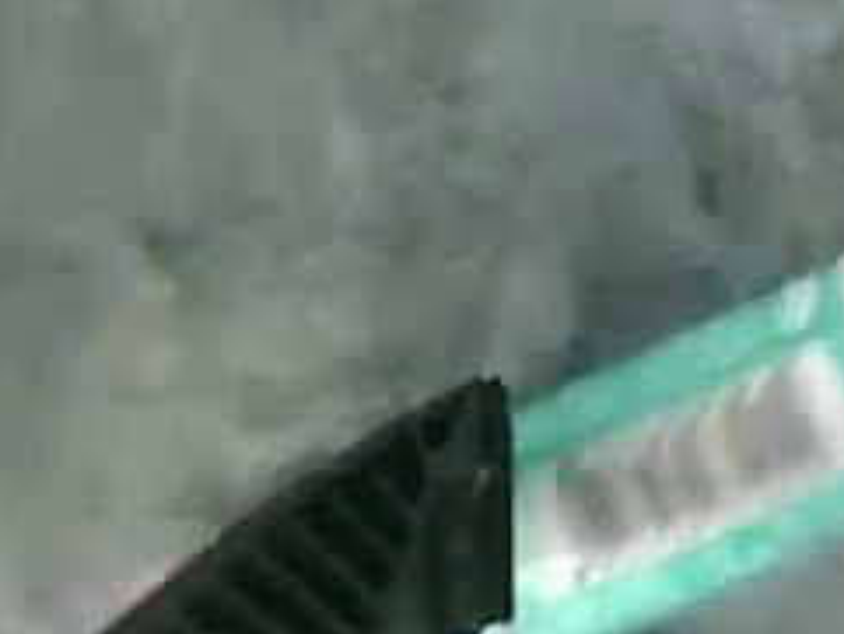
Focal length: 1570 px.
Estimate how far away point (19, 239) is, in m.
0.15
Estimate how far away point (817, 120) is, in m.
0.13
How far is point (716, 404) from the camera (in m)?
0.12
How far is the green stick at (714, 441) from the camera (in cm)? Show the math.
True size ≈ 2.0 cm
Endpoints: (669, 340), (772, 567)
Apparent size = sqrt((772 - 669)^2 + (567 - 340)^2) = 249 px
Depth = focal length * true size / apparent size = 1570 * 2.0 / 249 = 12.6 cm
